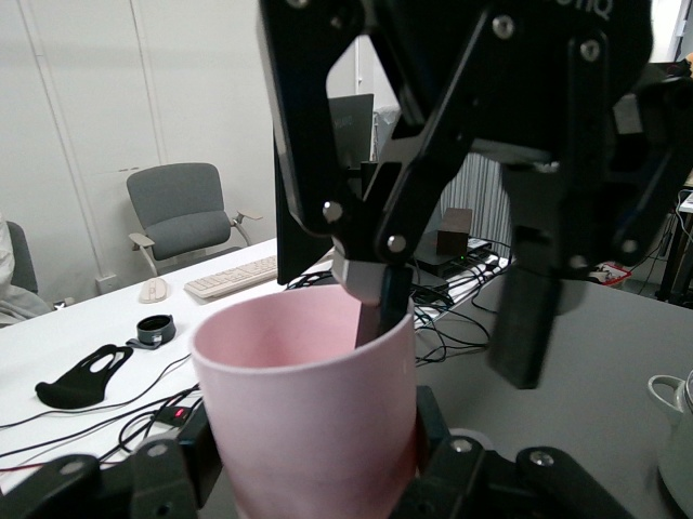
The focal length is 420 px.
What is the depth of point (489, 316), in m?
0.934
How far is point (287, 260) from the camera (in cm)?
77.4
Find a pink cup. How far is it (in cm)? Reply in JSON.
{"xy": [311, 413], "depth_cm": 10.2}
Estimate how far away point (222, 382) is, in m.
0.104
